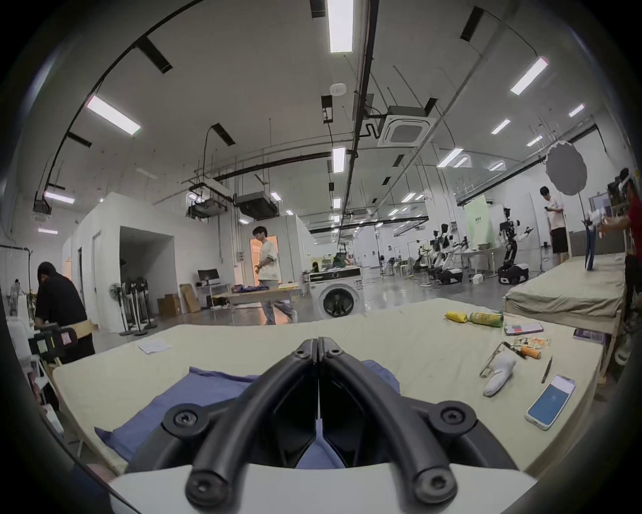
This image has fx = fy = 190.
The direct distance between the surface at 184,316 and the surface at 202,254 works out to 2.34 m.
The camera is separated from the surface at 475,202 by 4.00 m.
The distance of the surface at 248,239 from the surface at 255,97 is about 5.00 m.
